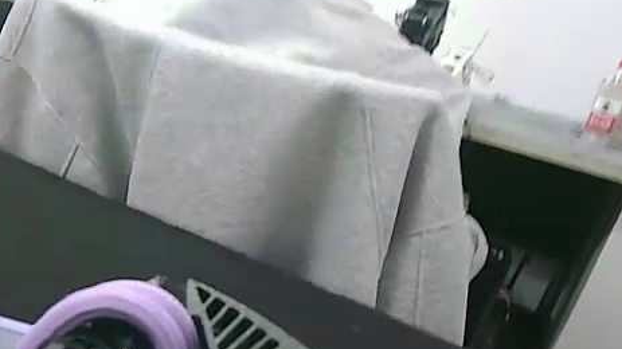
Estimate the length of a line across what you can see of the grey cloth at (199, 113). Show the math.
True span: about 50.6 cm
Edges: (3, 31), (466, 226)
Apparent span = sqrt((466 - 3)^2 + (226 - 31)^2) = 502 px
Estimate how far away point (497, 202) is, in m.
1.541
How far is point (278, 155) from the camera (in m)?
0.544
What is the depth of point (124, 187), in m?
0.631
